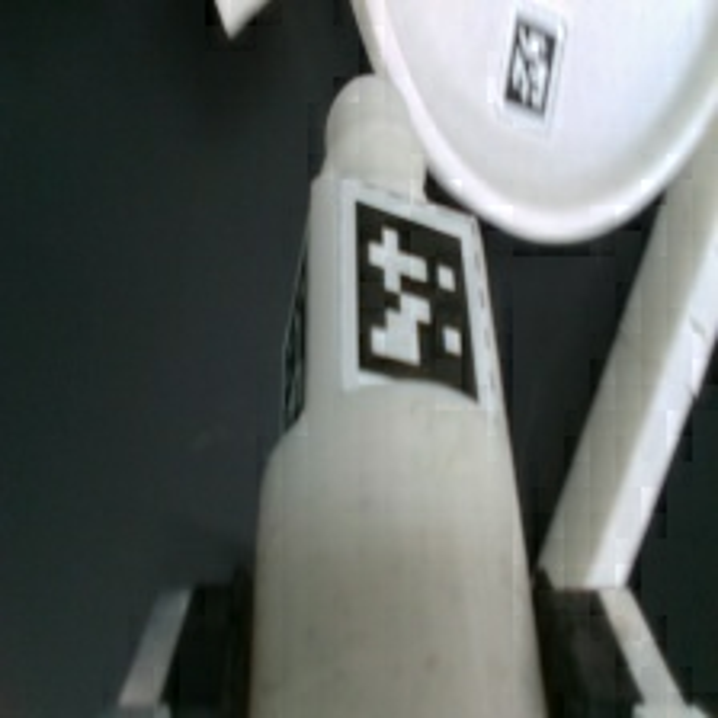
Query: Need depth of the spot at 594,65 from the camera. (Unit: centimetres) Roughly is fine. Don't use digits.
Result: Twenty-two centimetres
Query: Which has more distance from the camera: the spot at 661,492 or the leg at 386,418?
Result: The spot at 661,492
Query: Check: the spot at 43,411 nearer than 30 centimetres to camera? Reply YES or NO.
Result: YES
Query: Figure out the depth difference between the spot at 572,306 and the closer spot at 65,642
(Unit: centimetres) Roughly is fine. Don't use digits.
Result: Three centimetres
